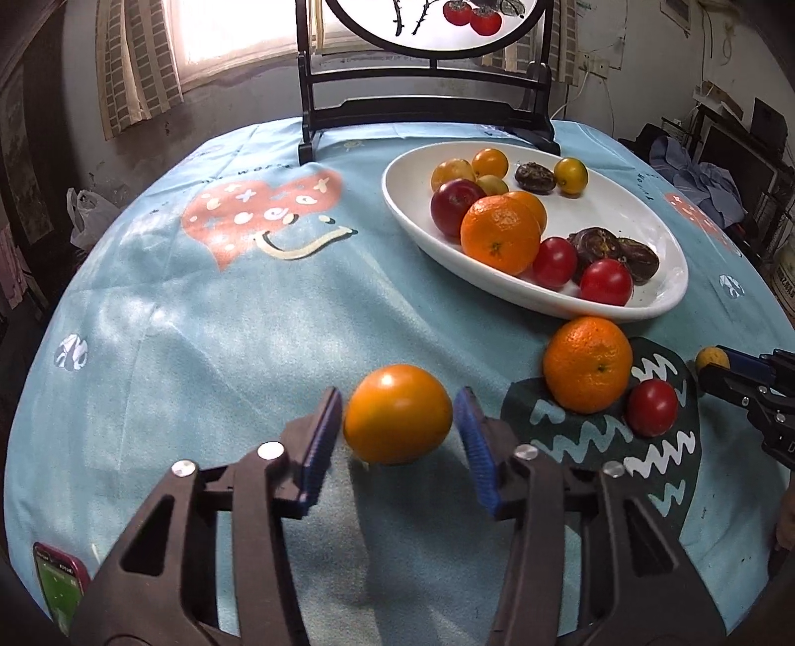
**Question:** Hey, how wide's the smooth orange tomato?
A) 1.6 inches
B) 2.9 inches
**Answer:** A

**Question:** what depth is the light blue printed cloth at
A) 11.7 inches
B) 6.2 inches
**Answer:** B

**Question:** Which object, the white oval plate or the smooth orange tomato, has more distance to the camera?
A) the smooth orange tomato
B) the white oval plate
**Answer:** B

**Question:** Can you estimate how far the white oval plate at (413,184) is from the light blue printed cloth at (198,322)?
A) 7.6 inches
B) 15.6 inches
**Answer:** A

